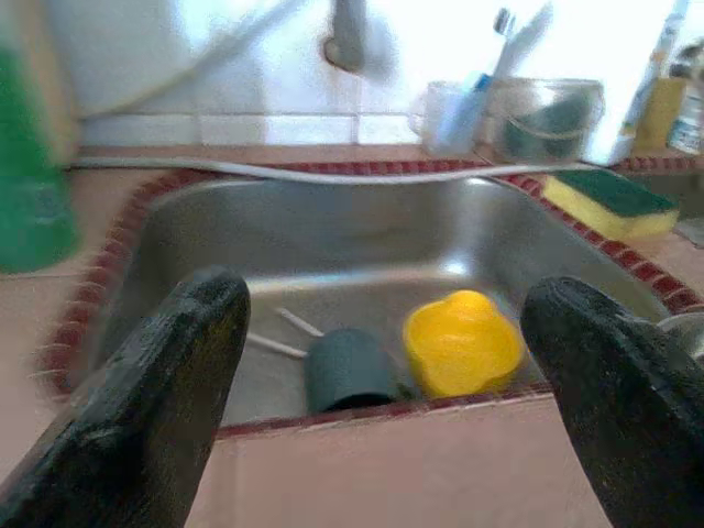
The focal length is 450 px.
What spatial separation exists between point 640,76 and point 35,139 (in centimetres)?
56.3

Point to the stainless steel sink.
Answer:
[329, 232]

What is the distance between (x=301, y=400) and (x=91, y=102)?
1.233 feet

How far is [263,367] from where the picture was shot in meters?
0.43

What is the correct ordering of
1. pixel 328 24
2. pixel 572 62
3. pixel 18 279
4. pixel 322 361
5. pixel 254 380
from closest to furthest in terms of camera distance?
1. pixel 18 279
2. pixel 322 361
3. pixel 254 380
4. pixel 328 24
5. pixel 572 62

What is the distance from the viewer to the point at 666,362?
6.6 cm

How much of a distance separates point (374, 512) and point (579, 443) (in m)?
0.12

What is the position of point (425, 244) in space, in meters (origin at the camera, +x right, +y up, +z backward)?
(0.083, 0.019, -0.545)

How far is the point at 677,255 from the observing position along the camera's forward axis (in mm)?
363

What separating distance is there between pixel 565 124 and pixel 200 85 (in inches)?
15.64

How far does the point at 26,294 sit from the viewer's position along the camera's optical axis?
0.27 m

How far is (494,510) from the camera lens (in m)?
0.17

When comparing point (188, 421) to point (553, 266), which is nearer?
point (188, 421)

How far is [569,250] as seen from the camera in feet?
1.37

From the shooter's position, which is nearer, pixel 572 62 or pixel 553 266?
pixel 553 266

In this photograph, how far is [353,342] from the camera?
1.277ft

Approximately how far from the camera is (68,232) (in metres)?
0.30

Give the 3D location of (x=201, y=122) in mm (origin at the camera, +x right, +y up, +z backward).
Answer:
(-176, 156, -501)
